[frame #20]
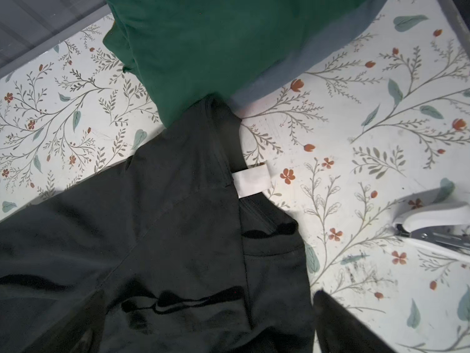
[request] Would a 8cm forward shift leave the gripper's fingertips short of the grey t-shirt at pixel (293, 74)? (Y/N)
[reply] Y
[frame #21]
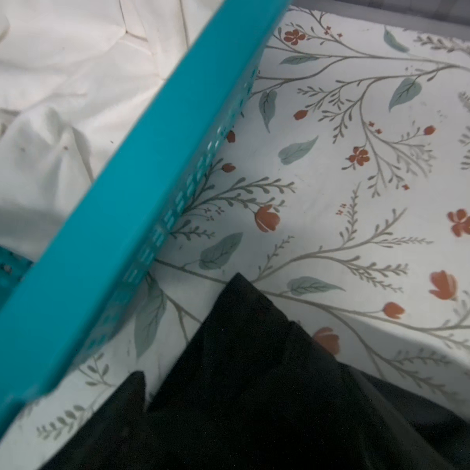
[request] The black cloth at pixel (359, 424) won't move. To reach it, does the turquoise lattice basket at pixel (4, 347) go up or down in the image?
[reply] Down
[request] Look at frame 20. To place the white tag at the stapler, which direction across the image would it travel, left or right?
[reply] Right
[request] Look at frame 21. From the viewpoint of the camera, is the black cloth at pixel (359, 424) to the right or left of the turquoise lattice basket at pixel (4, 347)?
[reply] Right
